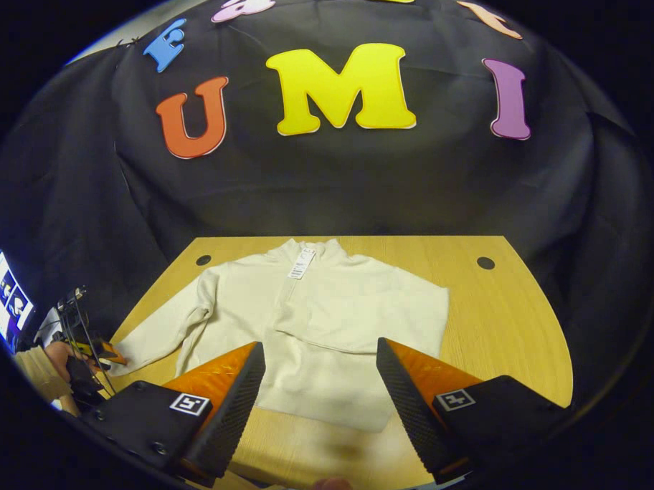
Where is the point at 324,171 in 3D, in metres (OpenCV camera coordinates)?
(-0.006, -0.244, 0.645)

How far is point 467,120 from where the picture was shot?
0.454 meters

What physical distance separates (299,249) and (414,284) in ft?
1.132

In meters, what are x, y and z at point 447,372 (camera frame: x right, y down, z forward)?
(0.064, 0.075, 0.092)

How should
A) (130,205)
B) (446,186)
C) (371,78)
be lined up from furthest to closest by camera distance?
(130,205), (446,186), (371,78)

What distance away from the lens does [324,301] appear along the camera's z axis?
1.600ft

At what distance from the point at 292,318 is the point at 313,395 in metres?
0.190

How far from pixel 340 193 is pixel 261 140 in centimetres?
30.3

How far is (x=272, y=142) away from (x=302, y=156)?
0.344ft

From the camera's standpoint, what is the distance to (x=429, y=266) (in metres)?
0.578

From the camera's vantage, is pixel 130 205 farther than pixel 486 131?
Yes

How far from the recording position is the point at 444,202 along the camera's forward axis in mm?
632

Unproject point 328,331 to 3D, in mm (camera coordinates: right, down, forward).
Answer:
(3, 186, 410)

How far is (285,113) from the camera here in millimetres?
544

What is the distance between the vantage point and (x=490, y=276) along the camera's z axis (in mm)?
505

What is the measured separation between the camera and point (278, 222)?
30.81 inches

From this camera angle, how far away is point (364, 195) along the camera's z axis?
2.203 feet

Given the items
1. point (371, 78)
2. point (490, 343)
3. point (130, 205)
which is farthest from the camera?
point (130, 205)

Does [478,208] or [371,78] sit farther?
[478,208]

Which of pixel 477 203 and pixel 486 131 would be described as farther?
pixel 477 203

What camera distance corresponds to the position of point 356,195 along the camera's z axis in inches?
26.70

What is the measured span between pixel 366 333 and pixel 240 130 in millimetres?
702

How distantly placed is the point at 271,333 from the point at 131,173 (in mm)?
982
